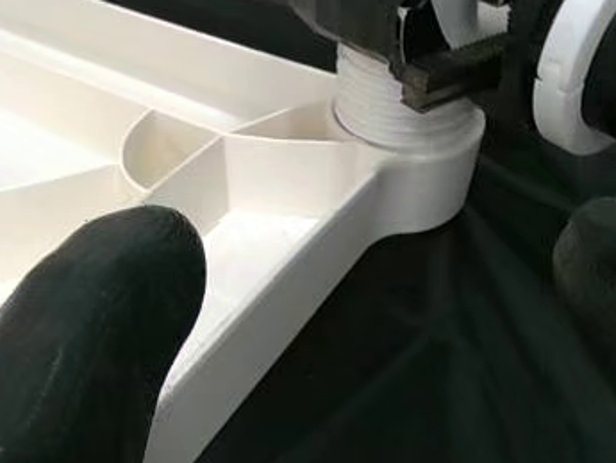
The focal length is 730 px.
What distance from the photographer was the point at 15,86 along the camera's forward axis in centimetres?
28.9

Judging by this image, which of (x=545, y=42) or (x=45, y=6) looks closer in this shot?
(x=545, y=42)

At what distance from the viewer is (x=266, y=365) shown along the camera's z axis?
20.5 cm

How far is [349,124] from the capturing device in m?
0.234

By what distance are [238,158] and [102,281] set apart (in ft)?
0.557

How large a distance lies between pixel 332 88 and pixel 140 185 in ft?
0.242

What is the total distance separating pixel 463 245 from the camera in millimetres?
246

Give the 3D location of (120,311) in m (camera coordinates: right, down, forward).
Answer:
(-0.019, 0.008, 0.073)

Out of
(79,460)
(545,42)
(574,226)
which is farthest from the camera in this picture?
(545,42)

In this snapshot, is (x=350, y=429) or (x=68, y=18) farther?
(x=68, y=18)

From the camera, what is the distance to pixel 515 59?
0.194 meters

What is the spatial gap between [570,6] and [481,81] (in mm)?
34

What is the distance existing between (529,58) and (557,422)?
0.095m

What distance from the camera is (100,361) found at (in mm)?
67

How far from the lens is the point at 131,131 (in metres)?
0.243

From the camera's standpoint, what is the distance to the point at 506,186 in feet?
0.884

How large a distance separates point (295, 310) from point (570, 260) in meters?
0.118

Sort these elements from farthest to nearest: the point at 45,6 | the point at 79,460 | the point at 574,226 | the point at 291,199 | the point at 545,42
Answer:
the point at 45,6, the point at 291,199, the point at 545,42, the point at 574,226, the point at 79,460

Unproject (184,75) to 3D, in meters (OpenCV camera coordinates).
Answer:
(-0.050, -0.063, 0.294)

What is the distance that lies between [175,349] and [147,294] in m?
0.012

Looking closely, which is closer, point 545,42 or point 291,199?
point 545,42

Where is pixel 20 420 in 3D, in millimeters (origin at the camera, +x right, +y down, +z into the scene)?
(-23, 15, 58)

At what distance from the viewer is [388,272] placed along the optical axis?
23.8 centimetres
